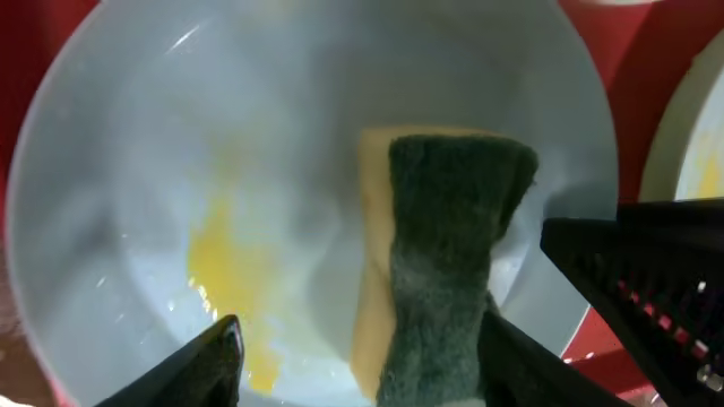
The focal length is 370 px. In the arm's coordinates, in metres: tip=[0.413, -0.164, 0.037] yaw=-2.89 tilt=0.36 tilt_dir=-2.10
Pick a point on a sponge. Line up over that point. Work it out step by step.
Sponge: at (446, 176)
Going straight down, the gripper lands at: (330, 274)
Gap right in the image: about 0.026 m
Gap up in the image: about 0.040 m
Image right, in the arm's axes = (cos(yaw), sin(yaw)) = (cos(-2.89), sin(-2.89)) = (-0.969, -0.249)
Image up, in the arm's axes = (-sin(yaw), cos(yaw)) = (0.249, -0.969)
Move = gap right * image right + gap up * image up = 0.026 * (-0.969, -0.249) + 0.040 * (0.249, -0.969) = (-0.015, -0.045) m
Goal = tip + move = (0.413, -0.164) + (-0.015, -0.045) = (0.398, -0.209) m
Length of the move = sqrt((-0.015)^2 + (-0.045)^2) = 0.047 m
Already lined up (within 0.02 m)? 0.047 >= 0.02, so no
